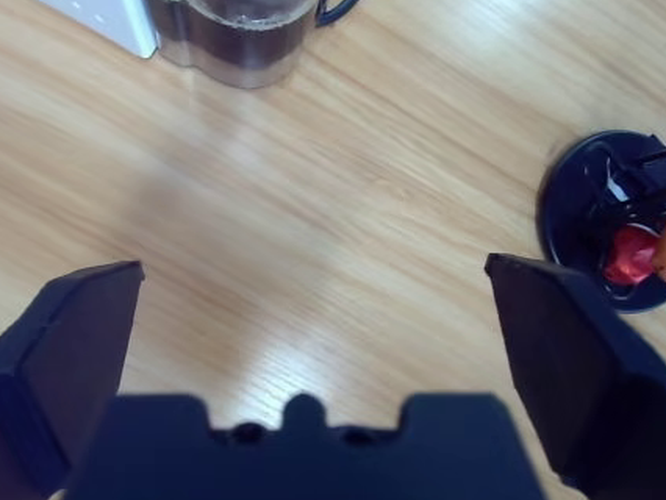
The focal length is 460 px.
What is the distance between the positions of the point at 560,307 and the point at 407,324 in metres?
0.173

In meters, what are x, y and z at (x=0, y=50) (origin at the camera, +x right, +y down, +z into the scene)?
(-0.167, -0.100, 0.230)

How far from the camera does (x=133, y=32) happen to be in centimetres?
21.8

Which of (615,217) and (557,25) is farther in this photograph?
(557,25)

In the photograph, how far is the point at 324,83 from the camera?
0.267 meters

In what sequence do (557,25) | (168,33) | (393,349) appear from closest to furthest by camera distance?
(168,33) → (393,349) → (557,25)

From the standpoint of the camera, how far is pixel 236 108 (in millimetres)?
254

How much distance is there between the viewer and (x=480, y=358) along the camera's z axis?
0.270 meters

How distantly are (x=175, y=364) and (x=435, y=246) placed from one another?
15.7 centimetres

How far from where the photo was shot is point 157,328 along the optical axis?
0.231 meters

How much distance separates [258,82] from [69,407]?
209 mm

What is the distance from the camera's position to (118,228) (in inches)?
9.15

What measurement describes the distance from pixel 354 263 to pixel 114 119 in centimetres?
14.6

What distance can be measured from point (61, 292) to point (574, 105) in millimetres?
308

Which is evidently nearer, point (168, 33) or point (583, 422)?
point (583, 422)

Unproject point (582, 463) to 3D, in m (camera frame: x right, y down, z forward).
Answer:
(0.044, 0.038, 0.083)

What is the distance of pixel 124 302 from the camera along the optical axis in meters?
0.105

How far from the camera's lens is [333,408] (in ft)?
0.810

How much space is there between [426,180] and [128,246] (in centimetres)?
16.7

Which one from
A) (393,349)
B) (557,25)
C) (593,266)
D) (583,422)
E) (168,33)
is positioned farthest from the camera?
(557,25)

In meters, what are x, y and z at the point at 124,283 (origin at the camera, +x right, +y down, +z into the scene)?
(-0.048, 0.008, 0.105)

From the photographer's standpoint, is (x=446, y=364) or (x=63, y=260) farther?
(x=446, y=364)

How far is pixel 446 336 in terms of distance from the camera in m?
0.267
